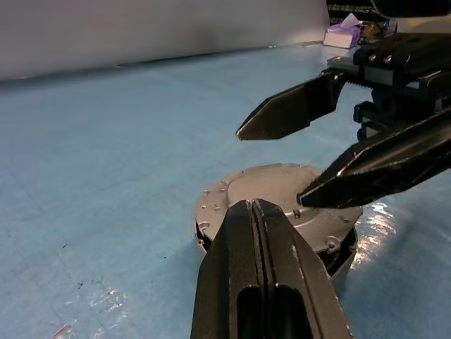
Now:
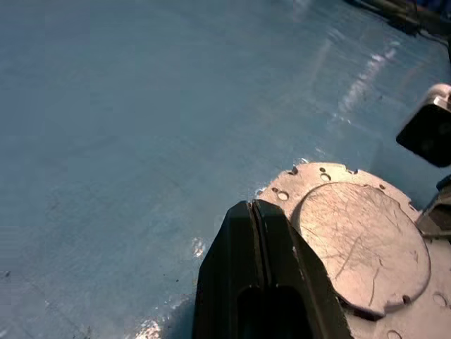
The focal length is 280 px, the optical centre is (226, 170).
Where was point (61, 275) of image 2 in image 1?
[87, 244]
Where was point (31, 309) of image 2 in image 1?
[66, 261]
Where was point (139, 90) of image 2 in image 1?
[163, 137]
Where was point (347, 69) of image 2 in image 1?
hidden
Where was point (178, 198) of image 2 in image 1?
[176, 204]
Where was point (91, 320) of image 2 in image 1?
[99, 271]
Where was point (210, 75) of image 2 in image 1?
[221, 123]
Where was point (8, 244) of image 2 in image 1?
[60, 226]
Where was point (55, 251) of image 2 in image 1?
[86, 231]
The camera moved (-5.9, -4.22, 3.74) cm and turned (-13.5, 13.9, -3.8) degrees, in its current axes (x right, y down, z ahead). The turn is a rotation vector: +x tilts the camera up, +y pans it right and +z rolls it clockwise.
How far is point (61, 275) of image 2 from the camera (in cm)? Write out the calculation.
In image 1: (87, 244)
Lens distortion: small
Without the rotation = (87, 244) rotated by (13.5, -13.9, 3.8) degrees = (-8, 170)
Parallax in y = 170 - 275 = -105 px
Pixels from centre = 170 - 170 = 0 px
Depth = (focal length * move down - pixels from centre * move ahead) / parallax = (280 * (-4.22) - 0 * 3.74) / (-105) = (-1181.6 - 0) / (-105) = -1181.6 / (-105) = 11.3 cm
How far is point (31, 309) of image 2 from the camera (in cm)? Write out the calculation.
In image 1: (66, 261)
Lens distortion: small
Without the rotation = (66, 261) rotated by (13.5, -13.9, 3.8) degrees = (-34, 188)
Parallax in y = 188 - 309 = -121 px
Pixels from centre = 188 - 170 = 18 px
Depth = (focal length * move down - pixels from centre * move ahead) / parallax = (280 * (-4.22) - 18 * 3.74) / (-121) = (-1181.6 - 67.32) / (-121) = -1248.92 / (-121) = 10.3 cm
